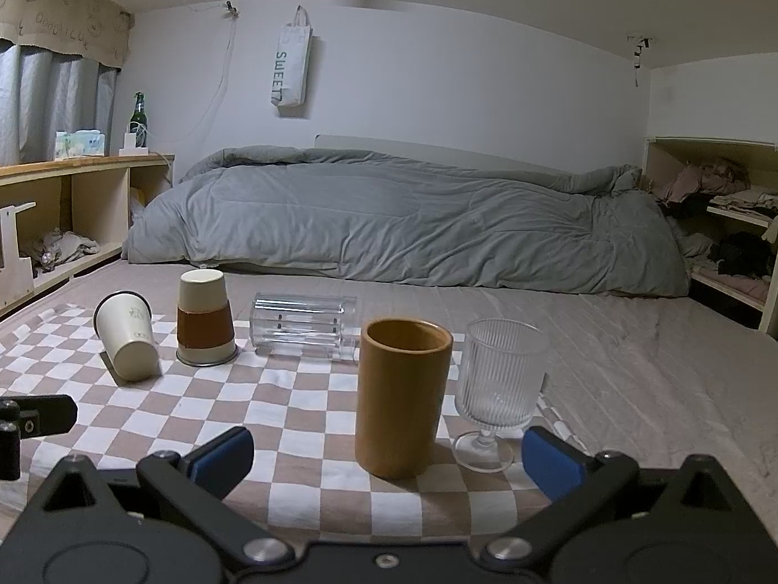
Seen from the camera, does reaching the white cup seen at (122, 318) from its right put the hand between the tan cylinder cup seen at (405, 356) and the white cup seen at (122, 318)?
Yes
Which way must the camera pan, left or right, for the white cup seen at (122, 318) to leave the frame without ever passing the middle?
Right
